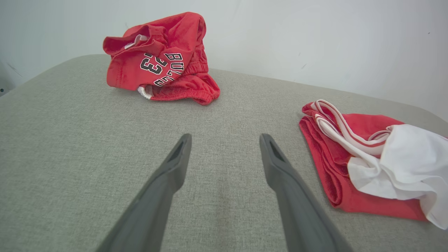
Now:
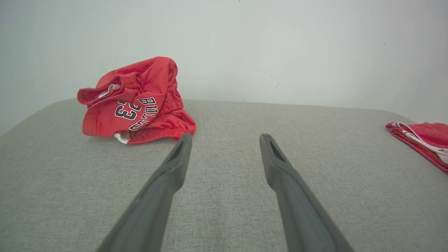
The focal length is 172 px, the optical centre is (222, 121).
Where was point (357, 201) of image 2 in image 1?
hidden
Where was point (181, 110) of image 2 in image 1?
[206, 73]
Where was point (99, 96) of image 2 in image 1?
[125, 47]
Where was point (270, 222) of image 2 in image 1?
hidden
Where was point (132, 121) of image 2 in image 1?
[158, 75]
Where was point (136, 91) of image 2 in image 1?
[163, 46]
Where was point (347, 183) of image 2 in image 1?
hidden
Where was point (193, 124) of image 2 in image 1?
[217, 90]
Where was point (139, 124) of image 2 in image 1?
[164, 79]
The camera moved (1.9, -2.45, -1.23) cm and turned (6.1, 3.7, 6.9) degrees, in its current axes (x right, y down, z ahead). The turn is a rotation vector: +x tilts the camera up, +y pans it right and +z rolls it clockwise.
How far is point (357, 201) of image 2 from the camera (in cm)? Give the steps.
Match in image 1: hidden, so can't triangulate
Depth ≈ 21.0 cm
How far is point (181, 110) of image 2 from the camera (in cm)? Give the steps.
Match in image 1: (206, 73)
Lens distortion: small
Without the rotation = (206, 73) rotated by (-6.1, -3.7, -6.9) degrees = (191, 95)
Parallax in y = 95 − 110 = -15 px
Pixels from centre = 95 − 121 = -26 px
Depth = (focal length × move down − pixels from centre × move ahead) / parallax = (172 × (-2.45) − (-26) × (-1.23)) / (-15) = (-421.4 − 31.98) / (-15) = -453.38 / (-15) = 30.2 cm
